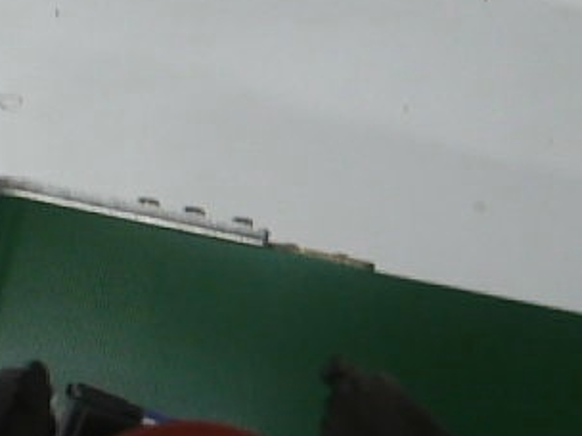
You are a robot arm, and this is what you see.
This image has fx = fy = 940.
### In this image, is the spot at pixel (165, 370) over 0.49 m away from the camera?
no

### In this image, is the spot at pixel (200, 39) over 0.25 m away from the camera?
yes

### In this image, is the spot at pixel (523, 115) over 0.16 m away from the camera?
yes

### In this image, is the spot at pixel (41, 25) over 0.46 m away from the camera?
no

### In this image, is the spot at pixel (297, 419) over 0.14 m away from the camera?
yes

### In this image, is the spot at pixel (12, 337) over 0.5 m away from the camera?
no

